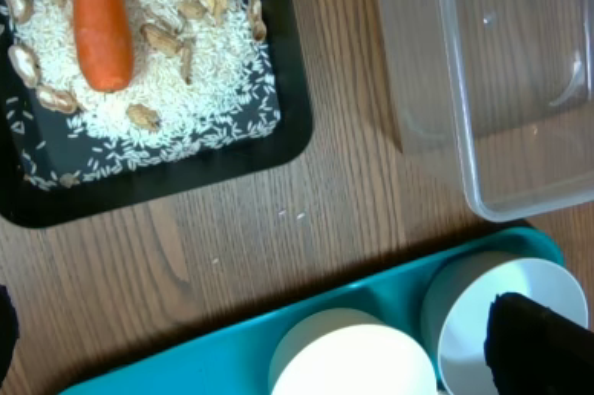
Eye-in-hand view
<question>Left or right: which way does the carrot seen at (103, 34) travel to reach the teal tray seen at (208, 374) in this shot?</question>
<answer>right</answer>
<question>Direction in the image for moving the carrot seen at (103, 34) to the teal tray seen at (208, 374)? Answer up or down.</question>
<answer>down</answer>
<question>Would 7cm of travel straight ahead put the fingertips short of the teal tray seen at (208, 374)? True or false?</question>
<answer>true</answer>
